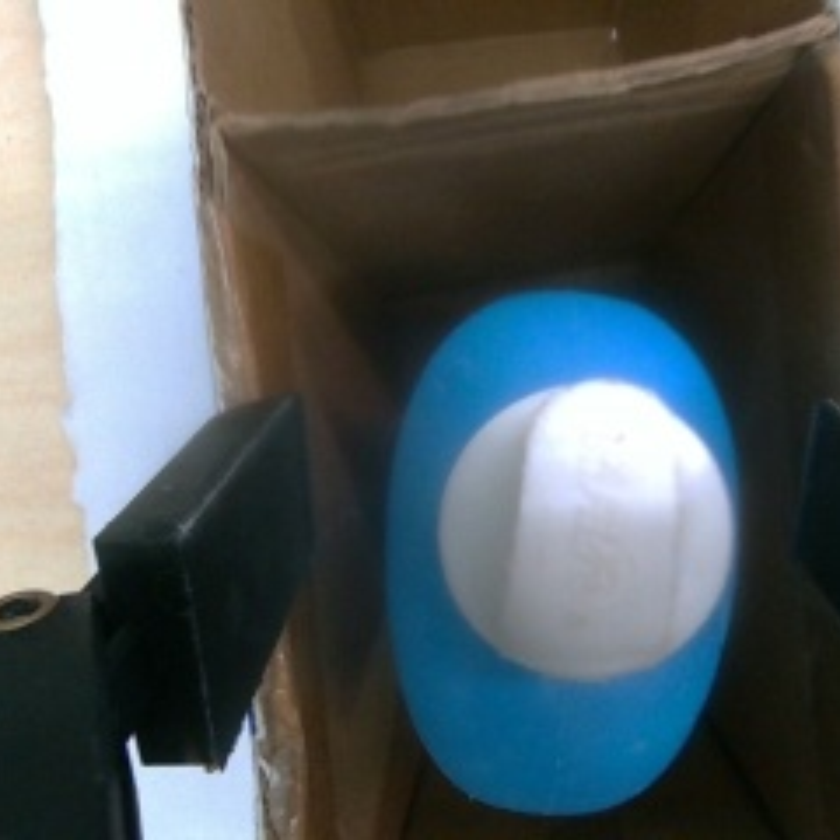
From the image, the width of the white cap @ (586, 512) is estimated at 1.2 inches.
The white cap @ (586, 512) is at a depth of 3.0 inches.
